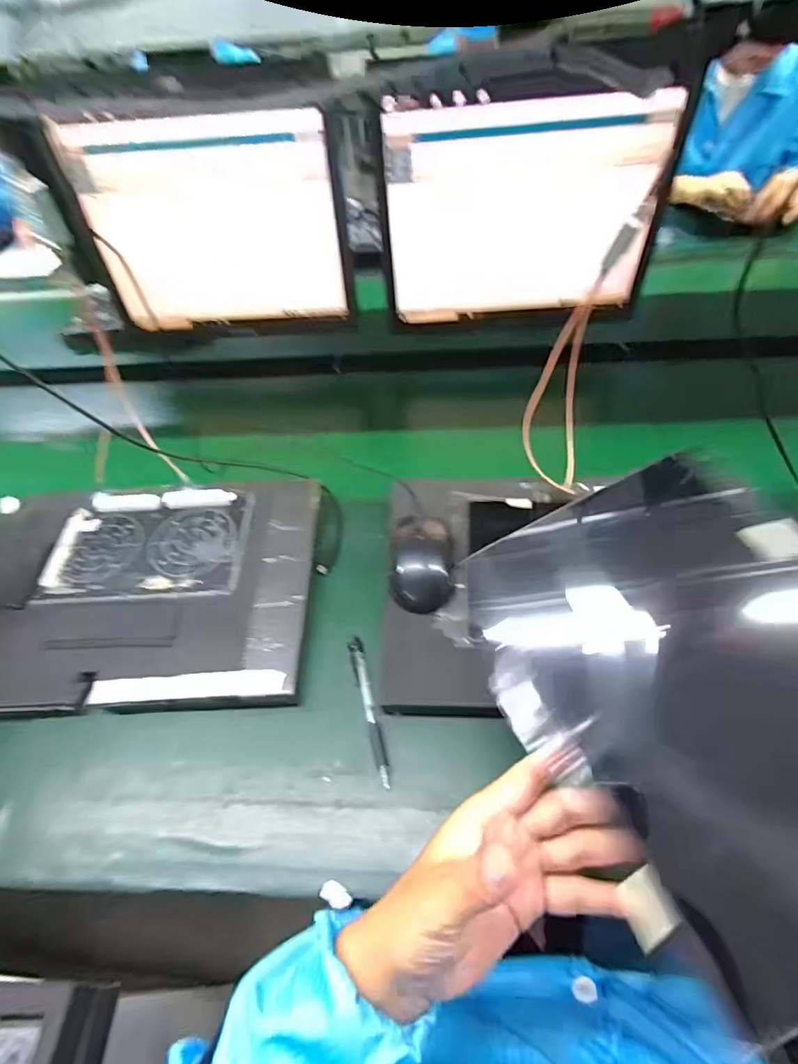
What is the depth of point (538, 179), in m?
0.627
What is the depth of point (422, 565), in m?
0.488
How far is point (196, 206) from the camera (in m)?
0.671
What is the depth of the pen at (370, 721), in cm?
45.3
